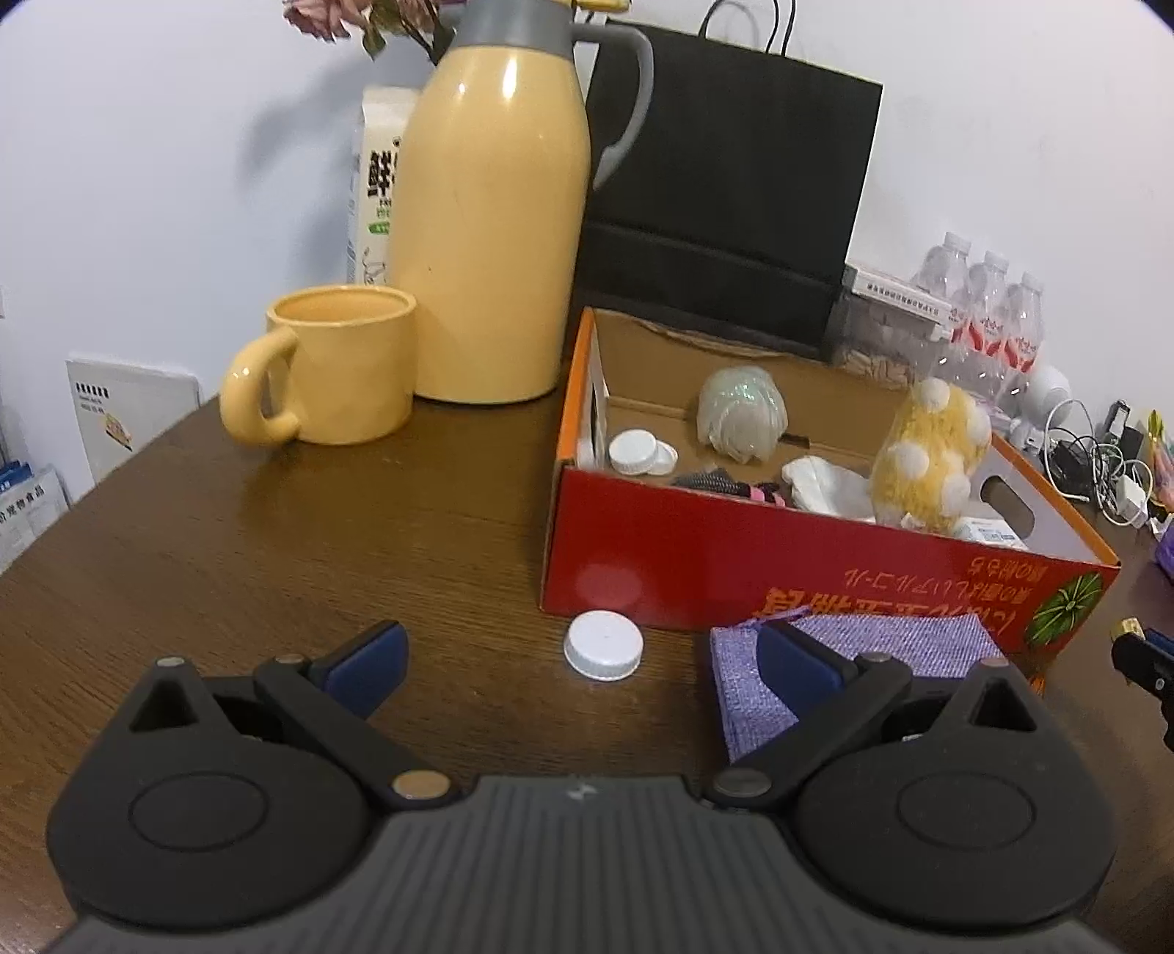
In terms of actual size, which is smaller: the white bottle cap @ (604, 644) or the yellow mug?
white bottle cap
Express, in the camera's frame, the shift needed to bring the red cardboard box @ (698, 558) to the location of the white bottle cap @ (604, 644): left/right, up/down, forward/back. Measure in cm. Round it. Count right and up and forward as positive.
[-3, -3, 0]
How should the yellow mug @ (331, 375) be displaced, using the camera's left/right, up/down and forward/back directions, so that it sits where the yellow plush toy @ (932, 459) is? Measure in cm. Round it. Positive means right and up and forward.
[32, -5, -3]
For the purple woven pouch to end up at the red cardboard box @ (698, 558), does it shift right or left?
left
